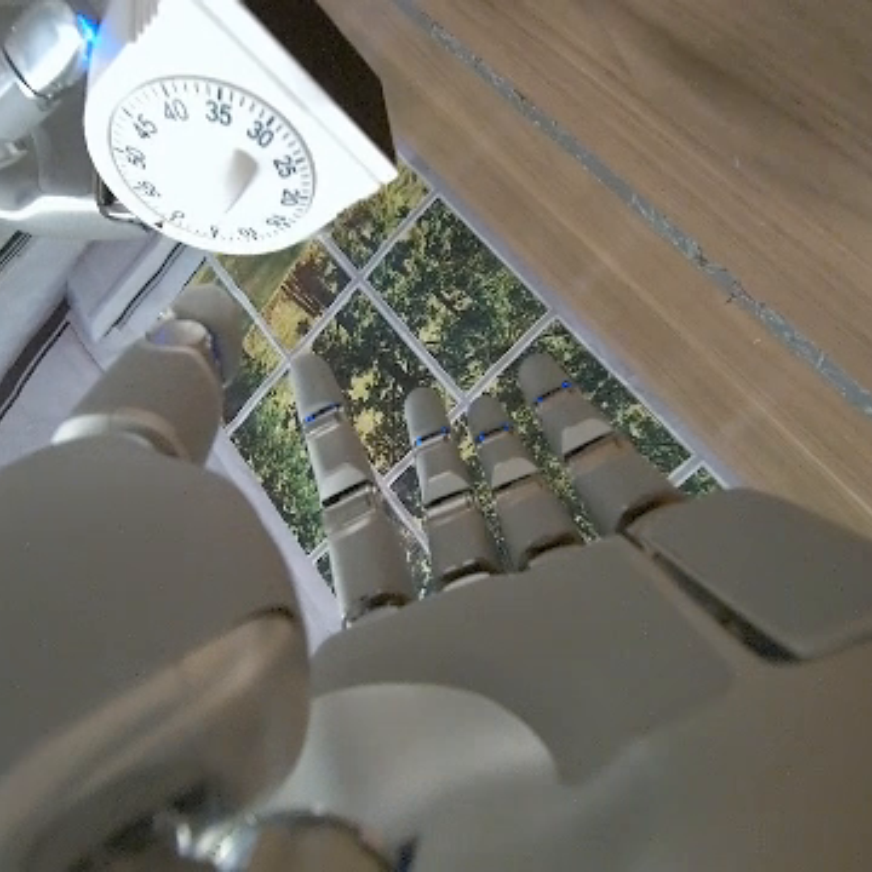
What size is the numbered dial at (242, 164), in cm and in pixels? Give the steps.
Real size ≈ 6.2 cm
Opposite edges: (117, 164), (311, 164)
Apparent size = 311 - 117 = 194 px
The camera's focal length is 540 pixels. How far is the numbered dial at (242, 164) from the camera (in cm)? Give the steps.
Depth = focal length * real size / apparent size = 540 * 6.2 / 194 = 17.3 cm
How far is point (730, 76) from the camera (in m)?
0.189
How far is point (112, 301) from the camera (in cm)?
77.6
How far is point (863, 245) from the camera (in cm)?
19.2
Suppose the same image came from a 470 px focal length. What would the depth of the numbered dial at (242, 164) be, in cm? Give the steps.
Depth = focal length * real size / apparent size = 470 * 6.2 / 194 = 15.0 cm
